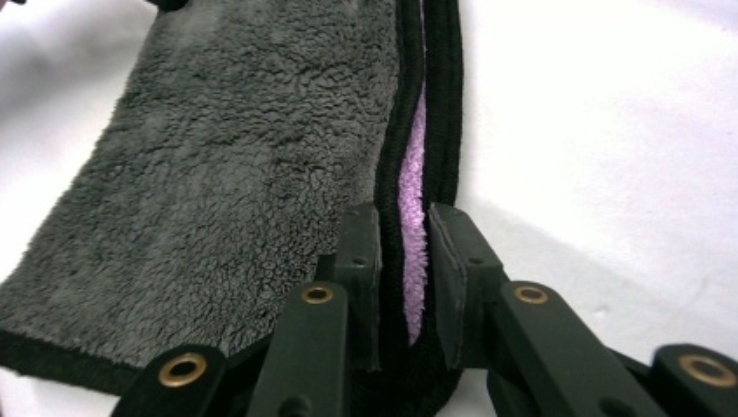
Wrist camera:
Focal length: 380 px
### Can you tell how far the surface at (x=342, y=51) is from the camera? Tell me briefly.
13.8 cm from the camera.

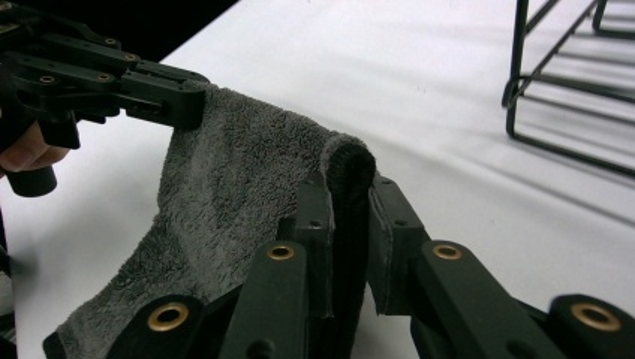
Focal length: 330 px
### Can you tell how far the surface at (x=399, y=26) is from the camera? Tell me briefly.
30.6 cm from the camera.

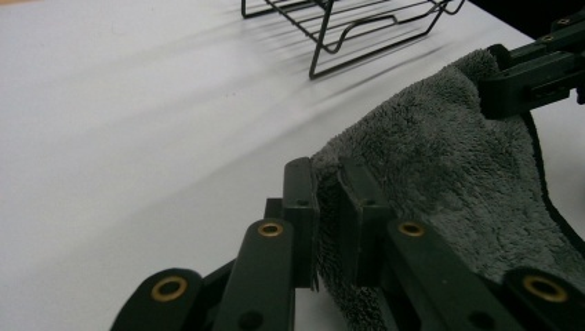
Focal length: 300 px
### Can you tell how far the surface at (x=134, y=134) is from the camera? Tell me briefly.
19.9 cm from the camera.

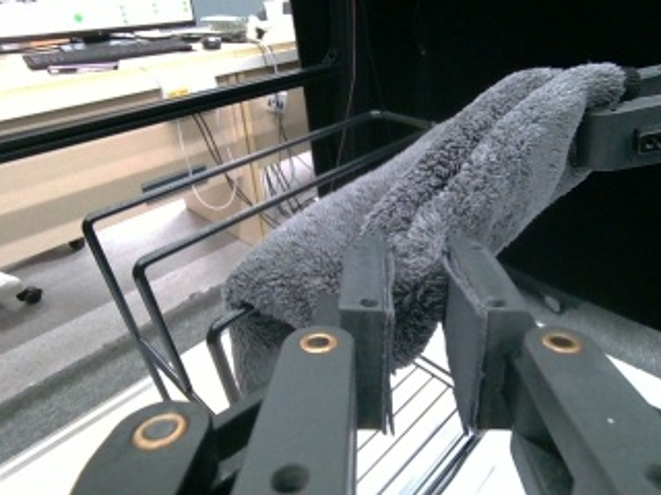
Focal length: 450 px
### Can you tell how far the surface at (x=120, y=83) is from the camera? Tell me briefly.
121.5 cm from the camera.

